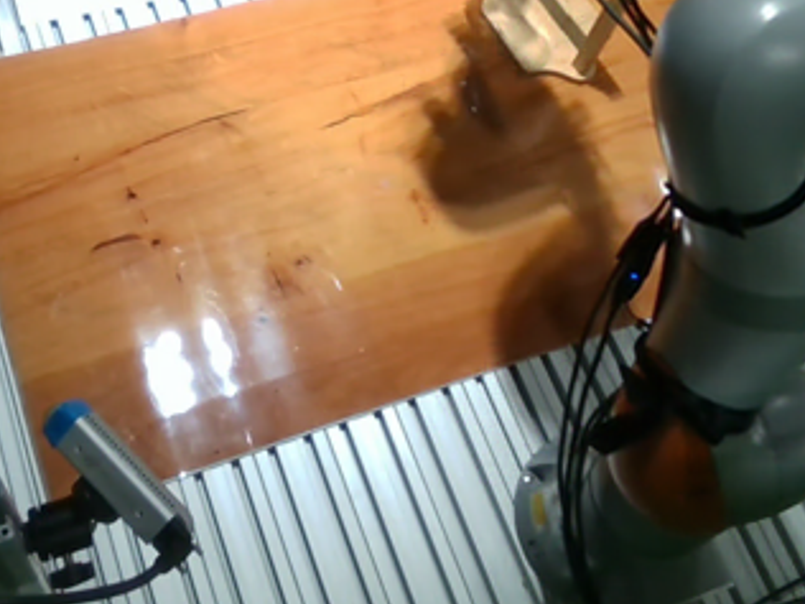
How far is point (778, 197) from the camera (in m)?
0.824
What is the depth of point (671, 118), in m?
0.826
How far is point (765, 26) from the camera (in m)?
0.765
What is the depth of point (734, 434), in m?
0.929
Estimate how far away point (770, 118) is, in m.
0.784
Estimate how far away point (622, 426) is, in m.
0.980
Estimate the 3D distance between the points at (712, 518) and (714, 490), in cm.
3.1
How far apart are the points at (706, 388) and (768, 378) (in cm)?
4.7
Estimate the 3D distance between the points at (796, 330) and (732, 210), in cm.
12.2
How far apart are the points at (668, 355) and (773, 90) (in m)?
0.268
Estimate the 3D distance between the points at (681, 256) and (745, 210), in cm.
11.0
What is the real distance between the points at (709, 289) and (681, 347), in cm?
6.1
